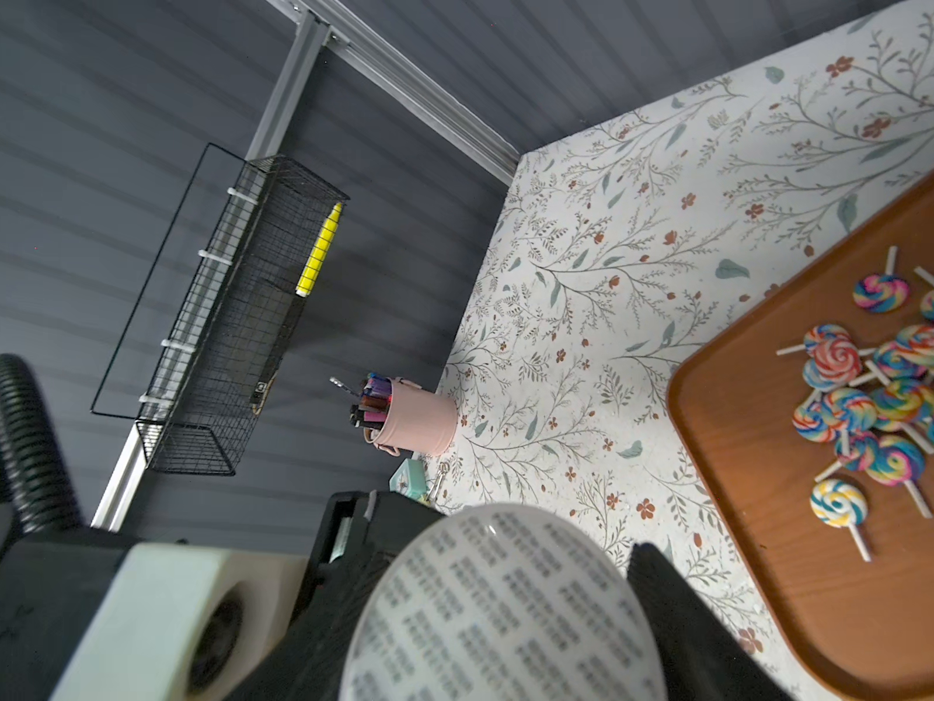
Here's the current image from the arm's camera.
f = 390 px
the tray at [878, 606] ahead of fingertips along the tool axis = 7.5 centimetres
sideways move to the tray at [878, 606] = 20.4 centimetres to the right
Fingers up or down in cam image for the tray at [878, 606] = down
